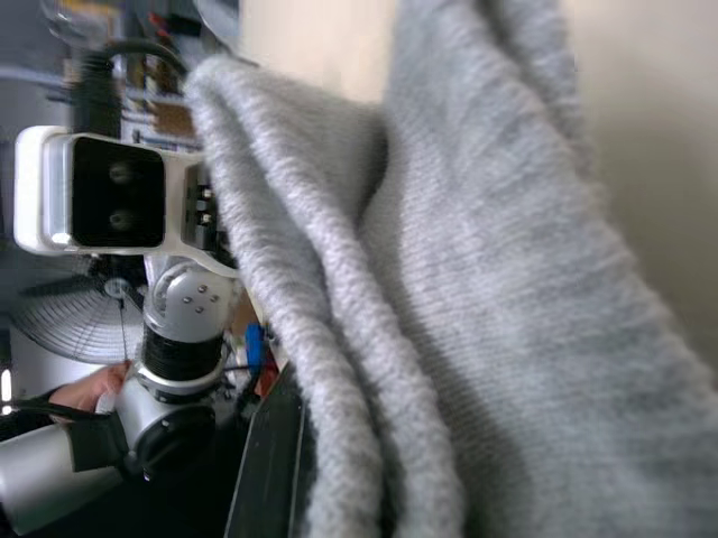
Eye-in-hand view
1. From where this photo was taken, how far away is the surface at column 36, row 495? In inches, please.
11.7 in
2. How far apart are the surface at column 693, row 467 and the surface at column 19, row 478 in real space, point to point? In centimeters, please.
38.2 cm
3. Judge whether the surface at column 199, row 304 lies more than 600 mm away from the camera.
nope
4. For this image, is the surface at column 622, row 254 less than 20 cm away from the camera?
yep
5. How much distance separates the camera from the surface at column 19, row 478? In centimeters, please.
29.7 cm
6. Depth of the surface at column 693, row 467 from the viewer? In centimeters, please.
7.6 cm
